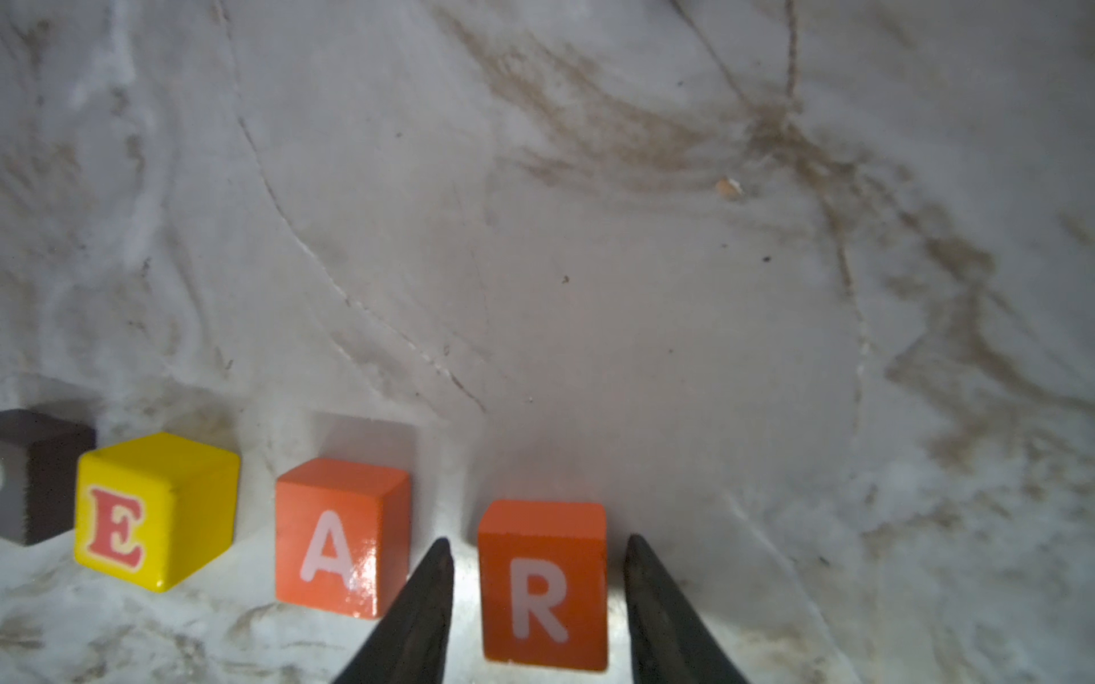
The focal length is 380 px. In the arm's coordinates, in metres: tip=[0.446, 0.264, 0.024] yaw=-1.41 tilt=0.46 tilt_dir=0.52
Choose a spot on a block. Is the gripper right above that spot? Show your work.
Block: at (542, 540)
Where the gripper would land: (541, 558)
Offset right in the picture ≈ 0.001 m
Offset up in the picture ≈ 0.009 m
Picture right, in the arm's axes = (cos(yaw), sin(yaw)) = (cos(-1.41), sin(-1.41)) = (0.160, -0.987)
Picture up, in the arm's axes = (-sin(yaw), cos(yaw)) = (0.987, 0.160)
Move = offset right * picture right + offset up * picture up = 0.001 * (0.160, -0.987) + 0.009 * (0.987, 0.160) = (0.009, 0.000) m
Goal = tip + move = (0.446, 0.264) + (0.009, 0.000) = (0.455, 0.264) m
Length of the move = sqrt(0.009^2 + 0.000^2) = 0.009 m
Lined up (within 0.02 m)? 0.009 < 0.02, so yes
